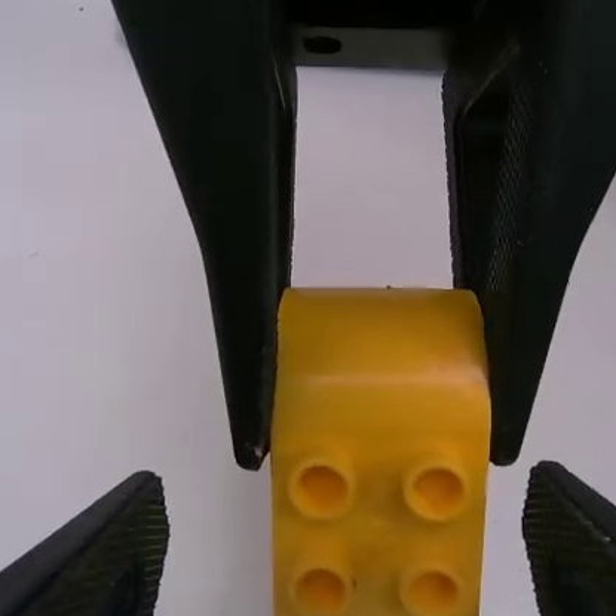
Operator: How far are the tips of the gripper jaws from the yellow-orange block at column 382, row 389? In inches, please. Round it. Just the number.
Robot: 1
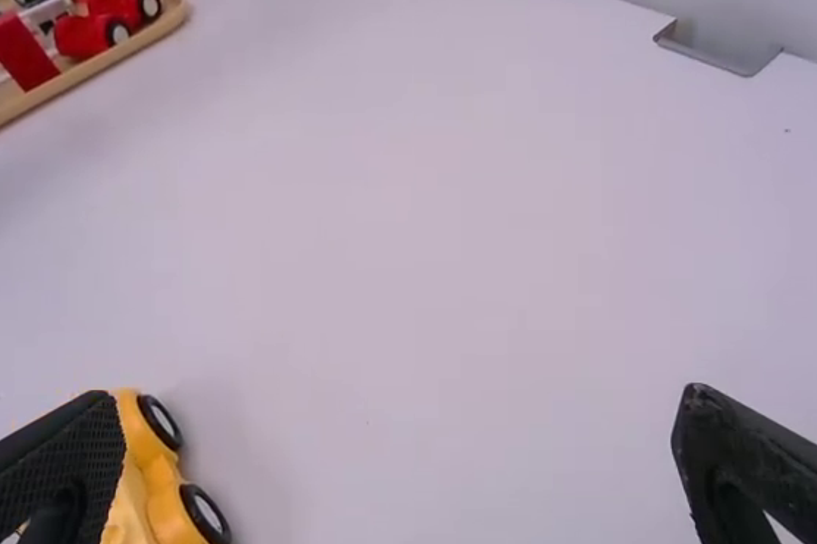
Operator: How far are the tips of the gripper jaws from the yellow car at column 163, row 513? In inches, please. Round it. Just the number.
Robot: 6
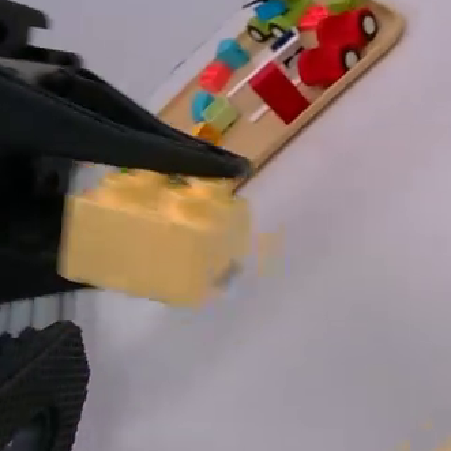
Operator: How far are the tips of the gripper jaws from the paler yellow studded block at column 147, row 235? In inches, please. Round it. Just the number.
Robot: 2
